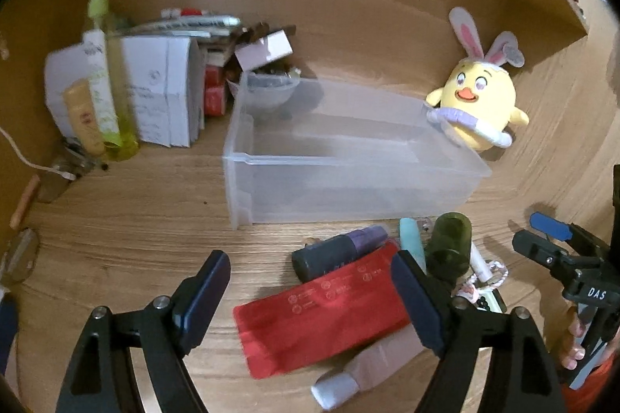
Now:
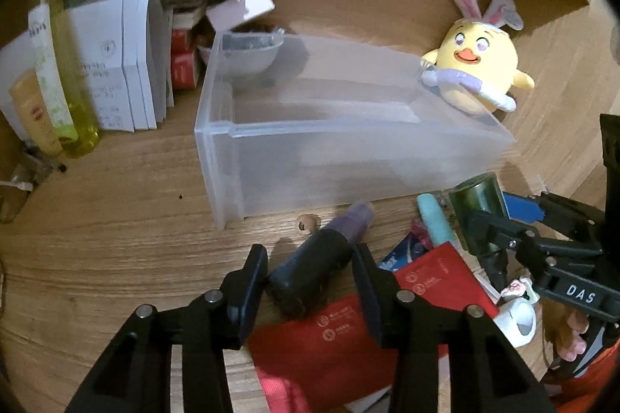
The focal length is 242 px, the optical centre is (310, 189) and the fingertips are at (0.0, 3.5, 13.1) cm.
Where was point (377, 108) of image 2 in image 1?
[380, 143]
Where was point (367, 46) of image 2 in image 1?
[375, 88]
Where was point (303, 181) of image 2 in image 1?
[303, 201]
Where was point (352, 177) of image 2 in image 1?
[348, 200]
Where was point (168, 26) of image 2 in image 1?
[203, 62]
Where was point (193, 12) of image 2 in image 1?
[224, 52]
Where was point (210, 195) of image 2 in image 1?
[228, 204]
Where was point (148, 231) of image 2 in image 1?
[177, 225]
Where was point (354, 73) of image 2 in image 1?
[360, 112]
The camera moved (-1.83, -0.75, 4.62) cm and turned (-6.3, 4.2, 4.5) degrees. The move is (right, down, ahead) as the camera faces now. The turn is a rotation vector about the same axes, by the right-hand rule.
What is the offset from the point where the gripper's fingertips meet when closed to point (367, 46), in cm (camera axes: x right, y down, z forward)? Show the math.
In image 1: (375, 88)
Lens distortion: too large to triangulate
Estimated depth ~ 22.6 cm
Right of the camera ~ 6.3 cm
Down from the camera ~ -15.7 cm
From the fingertips = (right, down, depth) - fingertips = (6.3, -15.7, 22.6) - (0.0, 3.5, 13.1) = (6.3, -19.2, 9.5) cm
If I closed now, would that point be between the fingertips? no
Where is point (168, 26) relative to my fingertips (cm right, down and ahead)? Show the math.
In image 1: (203, 62)
Lens distortion: too large to triangulate
Estimated depth ~ 15.8 cm
Right of the camera ~ -13.3 cm
Down from the camera ~ -15.4 cm
From the fingertips = (right, down, depth) - fingertips = (-13.3, -15.4, 15.8) - (0.0, 3.5, 13.1) = (-13.3, -18.9, 2.7) cm
If I closed now, would that point be between the fingertips? no
